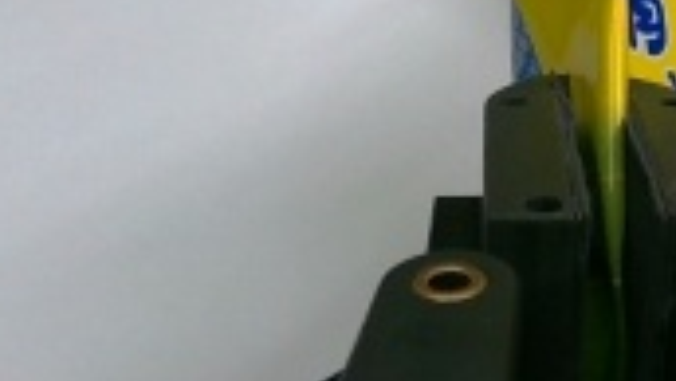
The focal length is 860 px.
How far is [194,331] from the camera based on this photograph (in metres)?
0.243

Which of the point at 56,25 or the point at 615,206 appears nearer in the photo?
the point at 615,206

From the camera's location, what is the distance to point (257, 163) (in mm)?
284

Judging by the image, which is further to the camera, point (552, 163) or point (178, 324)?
point (178, 324)

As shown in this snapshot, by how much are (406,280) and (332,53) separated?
25.2 cm

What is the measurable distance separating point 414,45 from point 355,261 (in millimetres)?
104

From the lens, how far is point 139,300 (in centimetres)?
24.9

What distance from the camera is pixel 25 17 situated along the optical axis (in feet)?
1.059

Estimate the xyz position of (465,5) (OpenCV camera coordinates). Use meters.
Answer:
(0.052, -0.075, 0.345)

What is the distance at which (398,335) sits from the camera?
0.070 metres

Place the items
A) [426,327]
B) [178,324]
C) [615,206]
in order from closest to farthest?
[426,327]
[615,206]
[178,324]

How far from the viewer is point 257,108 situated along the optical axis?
0.300 m

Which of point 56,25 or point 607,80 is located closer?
point 607,80

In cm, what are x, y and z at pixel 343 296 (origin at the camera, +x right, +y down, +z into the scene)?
(0.3, 3.1, 25.2)

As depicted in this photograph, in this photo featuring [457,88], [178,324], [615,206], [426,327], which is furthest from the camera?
[457,88]

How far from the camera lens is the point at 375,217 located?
0.890 feet

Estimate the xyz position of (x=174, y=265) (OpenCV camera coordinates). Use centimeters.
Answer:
(-4.4, 2.1, 25.7)

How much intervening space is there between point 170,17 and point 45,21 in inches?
1.59

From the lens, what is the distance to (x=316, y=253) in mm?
261

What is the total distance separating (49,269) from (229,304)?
0.049 m

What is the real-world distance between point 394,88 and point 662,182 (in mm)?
232

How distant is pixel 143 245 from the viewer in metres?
0.261

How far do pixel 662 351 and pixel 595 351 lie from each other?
1.3 centimetres
